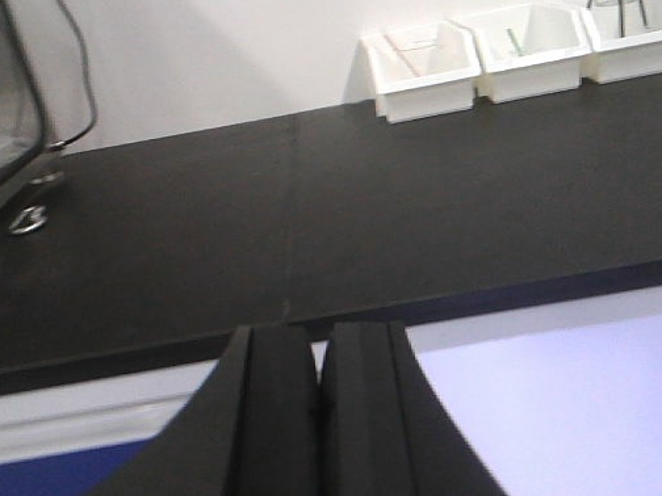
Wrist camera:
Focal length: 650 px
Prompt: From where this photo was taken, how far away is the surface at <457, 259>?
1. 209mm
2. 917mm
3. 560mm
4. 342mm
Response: 3

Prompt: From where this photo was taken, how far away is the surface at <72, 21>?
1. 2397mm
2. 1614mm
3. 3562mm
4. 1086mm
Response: 4

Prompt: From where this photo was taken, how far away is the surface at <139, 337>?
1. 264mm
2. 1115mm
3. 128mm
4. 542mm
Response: 4

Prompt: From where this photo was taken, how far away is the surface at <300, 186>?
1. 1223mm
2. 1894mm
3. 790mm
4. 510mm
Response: 3

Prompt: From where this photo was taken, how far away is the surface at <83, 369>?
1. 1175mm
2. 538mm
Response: 2

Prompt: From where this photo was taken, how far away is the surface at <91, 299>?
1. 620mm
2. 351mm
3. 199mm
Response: 1

